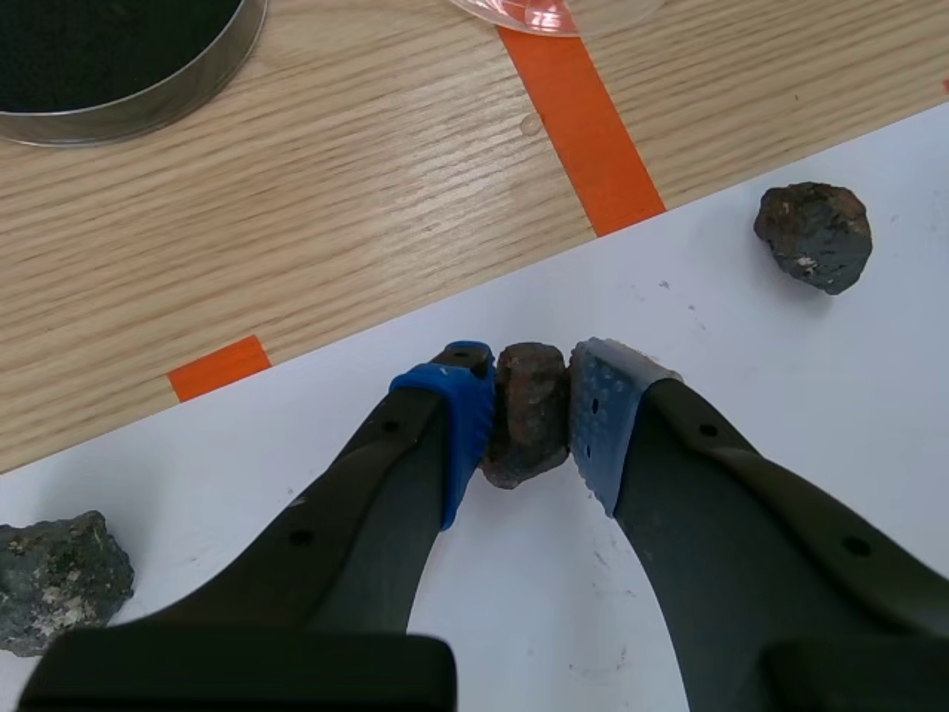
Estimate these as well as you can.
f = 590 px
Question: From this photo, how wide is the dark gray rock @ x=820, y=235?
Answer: I'd put it at 0.026 m.

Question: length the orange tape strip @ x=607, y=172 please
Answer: Estimated 0.055 m.

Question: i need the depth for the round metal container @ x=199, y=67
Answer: I'd say 0.131 m.

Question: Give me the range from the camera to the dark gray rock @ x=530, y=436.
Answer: Looks like 0.142 m.

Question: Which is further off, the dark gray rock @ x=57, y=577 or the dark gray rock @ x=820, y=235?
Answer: The dark gray rock @ x=820, y=235 is farther.

